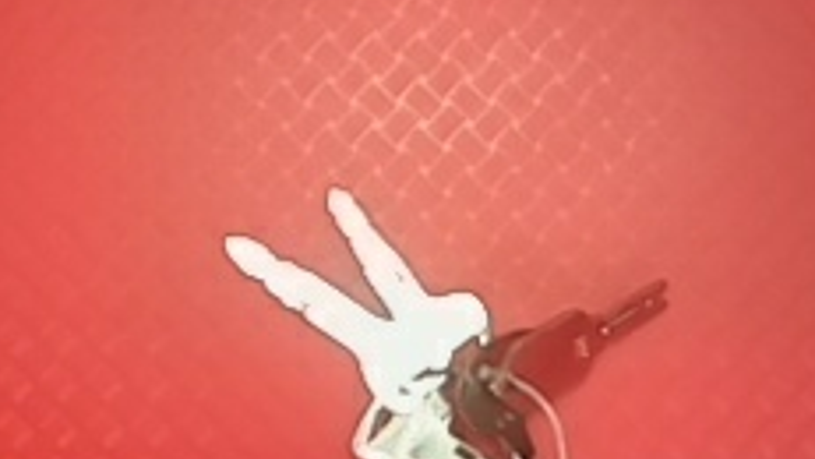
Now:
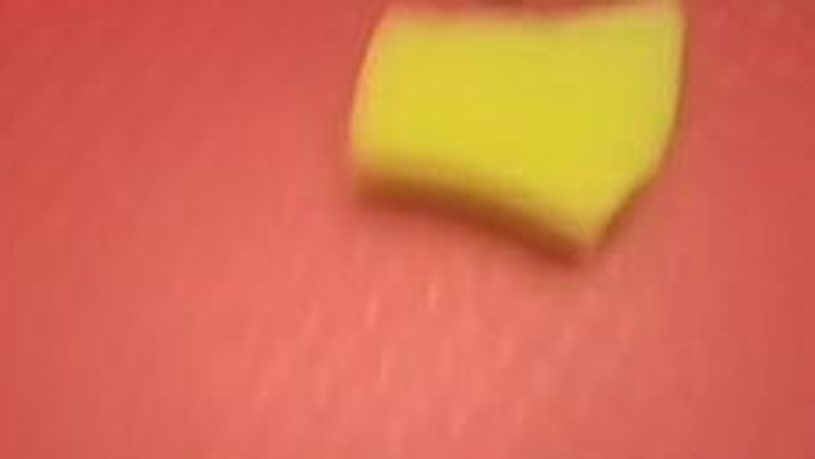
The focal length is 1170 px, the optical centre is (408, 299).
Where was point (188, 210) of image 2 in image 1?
out of view
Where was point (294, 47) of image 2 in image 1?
out of view
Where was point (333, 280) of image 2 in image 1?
out of view
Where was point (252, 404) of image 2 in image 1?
out of view
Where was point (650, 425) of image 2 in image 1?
out of view
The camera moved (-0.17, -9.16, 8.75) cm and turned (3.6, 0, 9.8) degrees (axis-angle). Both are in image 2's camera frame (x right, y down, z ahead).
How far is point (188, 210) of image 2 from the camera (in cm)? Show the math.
Same point in image 1: out of view, so can't triangulate
Depth ≈ 22.6 cm
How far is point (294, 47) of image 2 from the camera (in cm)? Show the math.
Same point in image 1: out of view, so can't triangulate
Depth ≈ 23.1 cm
